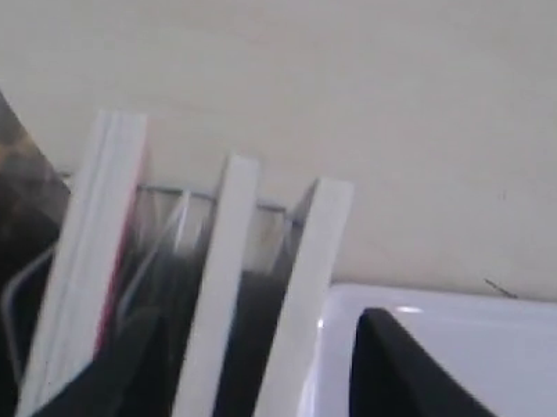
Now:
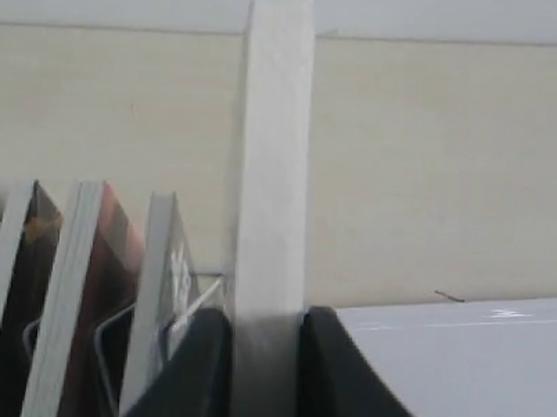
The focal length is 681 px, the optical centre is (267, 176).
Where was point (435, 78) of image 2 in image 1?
[519, 12]
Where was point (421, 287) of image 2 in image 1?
[471, 272]
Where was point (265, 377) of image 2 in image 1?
moved
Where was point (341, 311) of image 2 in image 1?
[373, 288]
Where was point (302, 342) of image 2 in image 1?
on the gripper
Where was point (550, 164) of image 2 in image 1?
out of view
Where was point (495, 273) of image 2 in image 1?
out of view
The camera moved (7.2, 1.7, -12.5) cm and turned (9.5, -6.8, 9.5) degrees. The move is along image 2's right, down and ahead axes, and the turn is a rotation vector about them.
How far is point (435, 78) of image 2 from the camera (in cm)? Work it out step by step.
In image 1: (519, 12)
Lens distortion: small
Corrected for the turn = (519, 12) rotated by (-9.5, 6.8, -9.5) degrees = (583, 76)
Disparity in x = 583 - 435 = 148 px
Pixels from centre = 583 - 267 = 316 px
Depth = (focal length * move right - pixels from centre * move ahead) / disparity = (681 * 7.2 - 316 * (-12.5)) / 148 = (4903.2 - (-3950)) / 148 = 8853.2 / 148 = 59.8 cm
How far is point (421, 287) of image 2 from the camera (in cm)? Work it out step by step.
In image 1: (471, 272)
Lens distortion: small
Corrected for the turn = (471, 272) rotated by (-9.5, 6.8, -9.5) degrees = (596, 352)
Disparity in x = 596 - 421 = 175 px
Pixels from centre = 596 - 267 = 329 px
Depth = (focal length * move right - pixels from centre * move ahead) / disparity = (681 * 7.2 - 329 * (-12.5)) / 175 = (4903.2 - (-4112.5)) / 175 = 9015.7 / 175 = 51.5 cm
